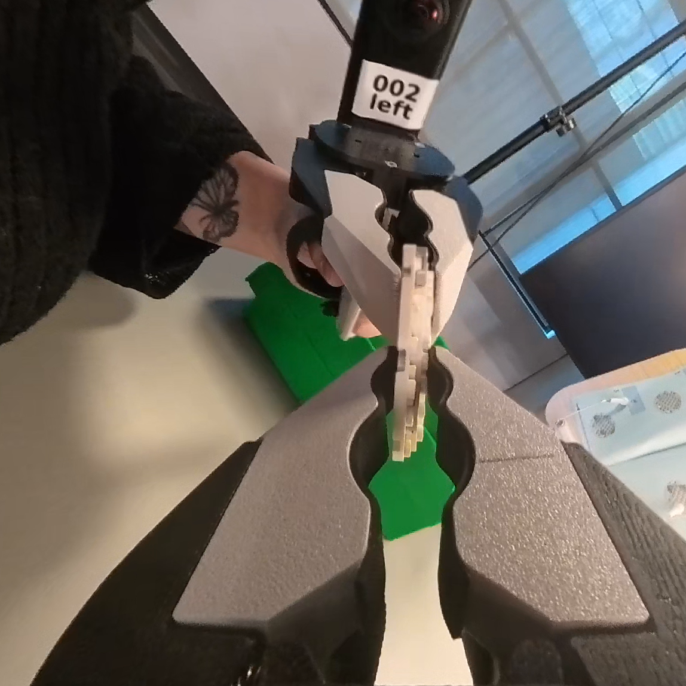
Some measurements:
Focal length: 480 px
What's the z-distance of point (609, 42) from the camera? No need to be exact. Answer: Depth: 8 feet.
What's the z-distance of point (611, 131) from the camera? No need to be exact. Answer: Depth: 8 feet.
What's the z-distance of point (683, 119) from the camera? No need to be exact. Answer: Depth: 8 feet.
